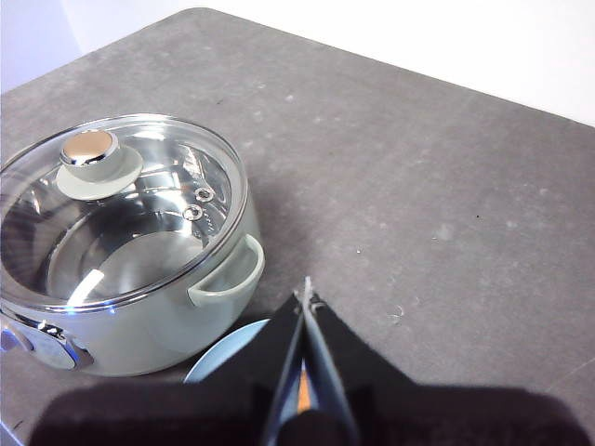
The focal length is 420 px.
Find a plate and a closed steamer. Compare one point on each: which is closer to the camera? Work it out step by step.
Plate: at (219, 351), depth ≈ 40.1 cm
Closed steamer: at (139, 306), depth ≈ 30.8 cm
Compare the depths: 30.8 < 40.1
Closer to the camera: closed steamer
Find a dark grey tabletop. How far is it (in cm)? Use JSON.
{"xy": [419, 167], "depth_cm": 59.9}
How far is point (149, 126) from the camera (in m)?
0.434
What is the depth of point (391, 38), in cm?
77.5
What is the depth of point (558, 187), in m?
0.567
